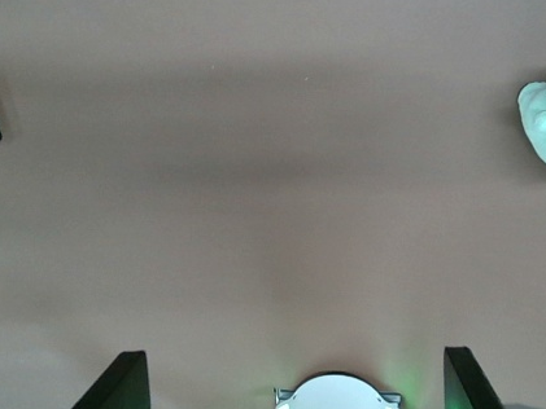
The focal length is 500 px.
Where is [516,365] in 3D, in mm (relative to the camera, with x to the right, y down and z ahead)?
(344, 229, 685)

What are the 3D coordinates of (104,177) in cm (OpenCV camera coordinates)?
(-21.6, -3.5, 67.6)

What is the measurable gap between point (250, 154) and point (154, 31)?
0.591 ft

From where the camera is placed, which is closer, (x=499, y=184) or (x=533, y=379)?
(x=499, y=184)

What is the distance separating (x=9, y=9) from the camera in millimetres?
604

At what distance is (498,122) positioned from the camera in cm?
55.1

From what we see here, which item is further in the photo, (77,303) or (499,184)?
(77,303)

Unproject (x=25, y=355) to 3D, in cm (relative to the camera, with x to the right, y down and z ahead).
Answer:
(-38.0, 23.2, 83.3)

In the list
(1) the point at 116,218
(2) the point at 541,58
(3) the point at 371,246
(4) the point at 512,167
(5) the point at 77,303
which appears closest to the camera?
(2) the point at 541,58

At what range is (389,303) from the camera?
2.228ft

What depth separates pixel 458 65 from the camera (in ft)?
1.753

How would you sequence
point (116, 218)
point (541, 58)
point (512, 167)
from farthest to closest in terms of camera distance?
point (116, 218), point (512, 167), point (541, 58)

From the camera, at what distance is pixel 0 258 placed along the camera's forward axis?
0.761m

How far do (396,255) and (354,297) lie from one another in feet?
0.280

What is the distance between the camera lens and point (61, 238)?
2.390ft

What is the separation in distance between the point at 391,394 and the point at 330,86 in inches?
18.28

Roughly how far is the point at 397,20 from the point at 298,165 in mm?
206

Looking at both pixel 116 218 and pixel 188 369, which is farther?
pixel 188 369

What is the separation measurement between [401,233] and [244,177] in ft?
0.694

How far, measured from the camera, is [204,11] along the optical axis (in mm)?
564

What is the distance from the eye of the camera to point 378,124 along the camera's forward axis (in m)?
0.580

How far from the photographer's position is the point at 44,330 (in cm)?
80.5

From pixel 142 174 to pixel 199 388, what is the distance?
35.5 cm
